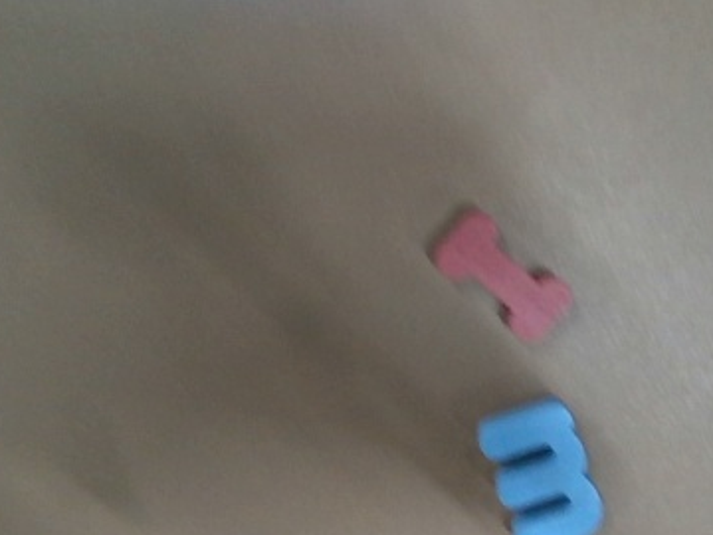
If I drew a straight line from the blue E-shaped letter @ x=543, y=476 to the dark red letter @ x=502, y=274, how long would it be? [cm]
5.2

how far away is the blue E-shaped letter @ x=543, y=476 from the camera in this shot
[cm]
18.6

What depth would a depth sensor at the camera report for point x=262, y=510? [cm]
20.1

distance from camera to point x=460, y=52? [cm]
18.4

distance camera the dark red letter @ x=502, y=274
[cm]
18.2

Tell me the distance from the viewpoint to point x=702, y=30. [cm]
17.7

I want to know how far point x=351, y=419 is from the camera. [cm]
19.6

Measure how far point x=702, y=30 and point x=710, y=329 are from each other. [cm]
7.1

